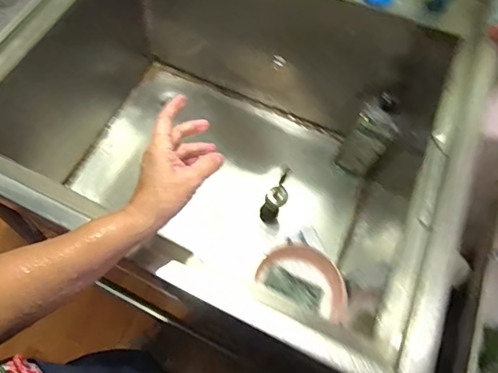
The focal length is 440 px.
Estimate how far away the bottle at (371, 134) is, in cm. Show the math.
Edges: (394, 95), (348, 172)
True span: about 18.5 cm
Span in the image = sqrt((394 - 348)^2 + (172 - 95)^2) = 90 px
Distance = focal length * true span / span in the image = 440 * 18.5 / 90 = 90.4 cm
